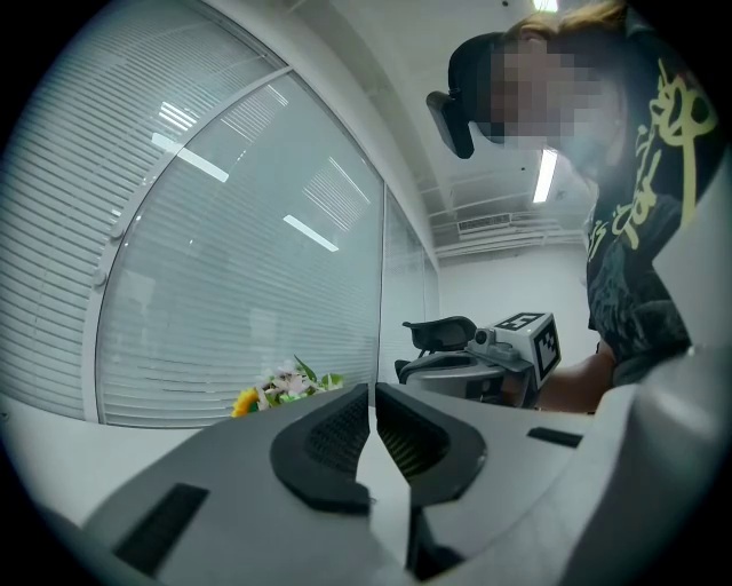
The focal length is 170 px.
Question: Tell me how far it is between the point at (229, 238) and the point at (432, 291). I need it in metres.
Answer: About 2.54 meters

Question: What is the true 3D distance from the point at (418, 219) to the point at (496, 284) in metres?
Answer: About 1.86 meters

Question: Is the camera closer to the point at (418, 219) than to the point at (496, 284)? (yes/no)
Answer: Yes

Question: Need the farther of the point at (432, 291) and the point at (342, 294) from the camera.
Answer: The point at (432, 291)

